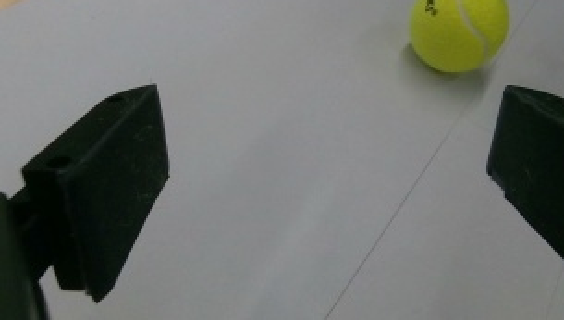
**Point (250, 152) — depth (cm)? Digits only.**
24.1

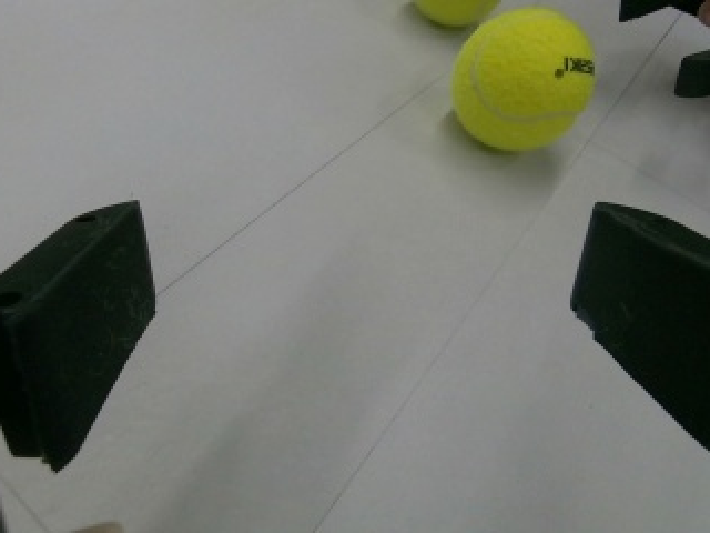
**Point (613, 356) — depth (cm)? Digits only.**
8.8

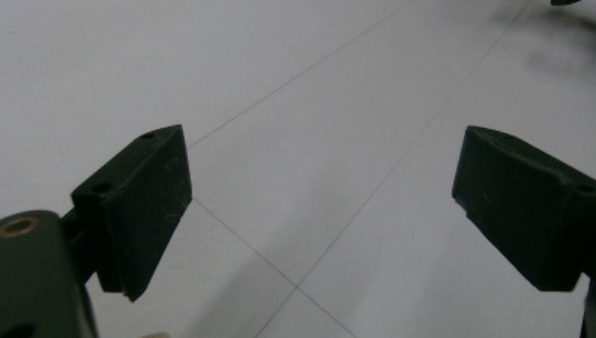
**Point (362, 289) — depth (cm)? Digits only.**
13.8

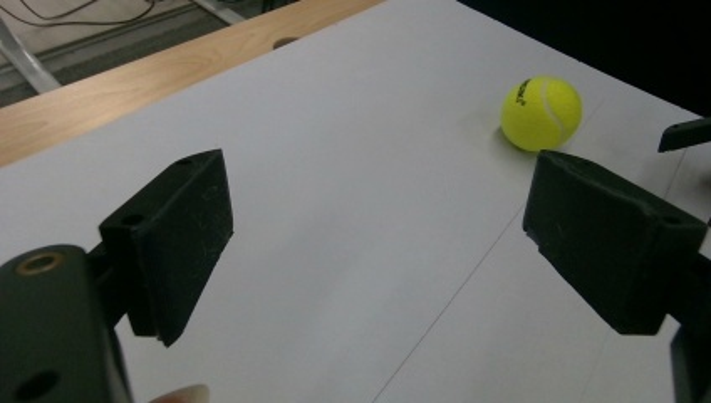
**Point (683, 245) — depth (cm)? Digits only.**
6.3

